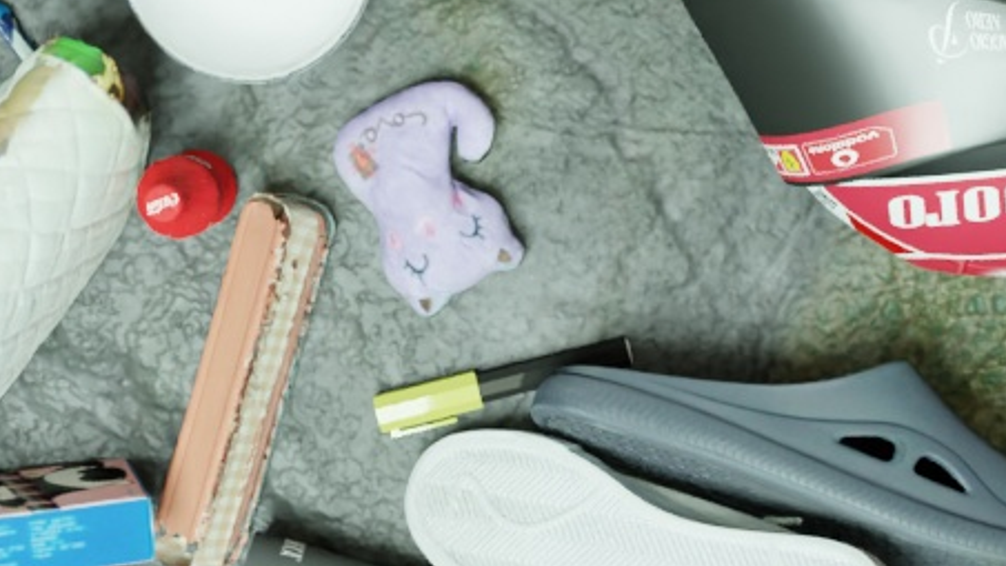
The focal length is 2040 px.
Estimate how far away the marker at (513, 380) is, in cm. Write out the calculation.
Edge pixels: (375, 419), (633, 354)
Real span across the line of sight ≈ 12.6 cm
Span in the image = sqrt((633 - 375)^2 + (419 - 354)^2) = 266 px
Depth = focal length * real span / span in the image = 2040 * 12.6 / 266 = 96.6 cm
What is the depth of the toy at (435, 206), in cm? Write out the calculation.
Edge pixels: (392, 94), (479, 282)
Real span across the line of sight ≈ 9.6 cm
Span in the image = sqrt((479 - 392)^2 + (282 - 94)^2) = 207 px
Depth = focal length * real span / span in the image = 2040 * 9.6 / 207 = 94.6 cm
